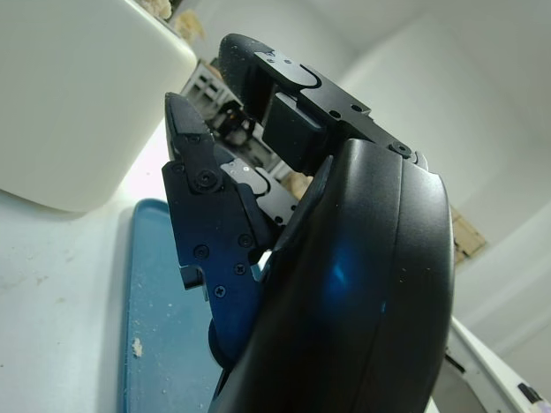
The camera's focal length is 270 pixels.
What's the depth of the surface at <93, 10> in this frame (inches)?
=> 5.9 in
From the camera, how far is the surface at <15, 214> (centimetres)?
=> 19.2 cm
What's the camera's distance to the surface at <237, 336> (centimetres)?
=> 6.9 cm
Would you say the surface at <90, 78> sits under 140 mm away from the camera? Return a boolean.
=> false
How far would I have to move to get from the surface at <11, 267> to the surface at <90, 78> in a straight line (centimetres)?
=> 13.7 cm
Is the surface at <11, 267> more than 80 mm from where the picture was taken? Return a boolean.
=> true
